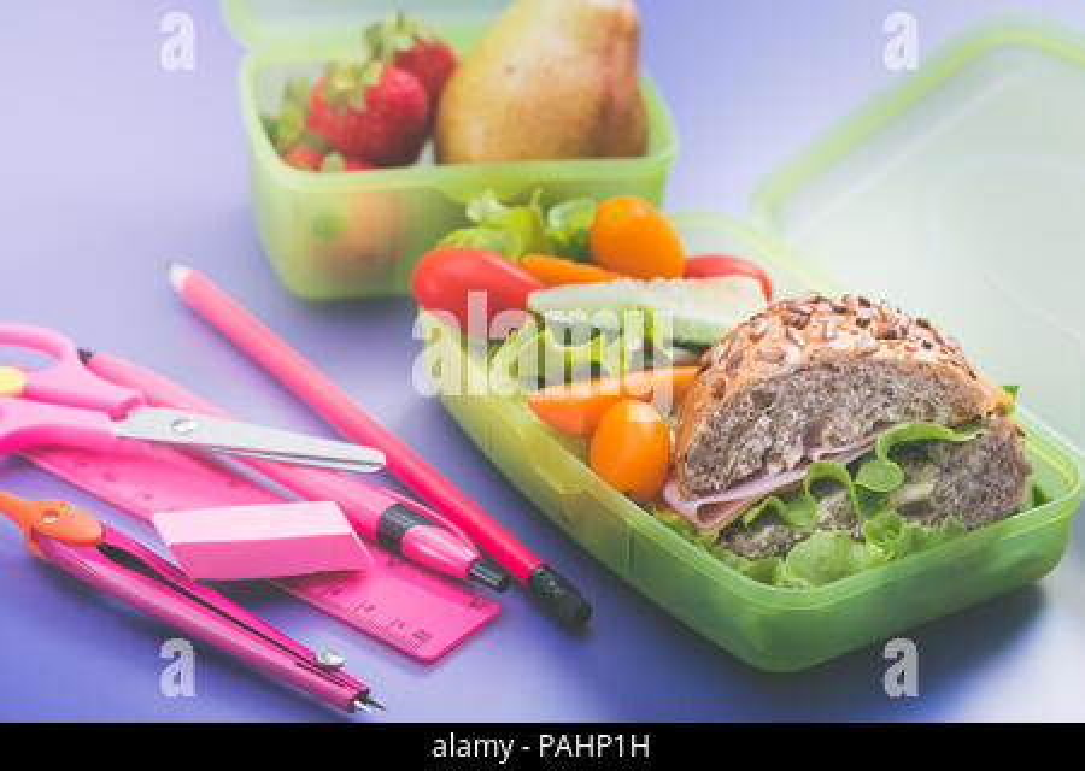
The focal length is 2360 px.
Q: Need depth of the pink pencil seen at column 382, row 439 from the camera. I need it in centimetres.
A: I'd estimate 66.2 cm.
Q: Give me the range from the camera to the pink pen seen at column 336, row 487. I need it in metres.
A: Looks like 0.631 m.
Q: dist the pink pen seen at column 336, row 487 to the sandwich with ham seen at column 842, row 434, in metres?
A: Just about 0.136 m.
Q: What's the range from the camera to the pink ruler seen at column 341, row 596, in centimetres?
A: It's roughly 60.5 cm from the lens.
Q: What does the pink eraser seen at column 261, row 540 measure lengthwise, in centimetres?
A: Looks like 5.2 cm.
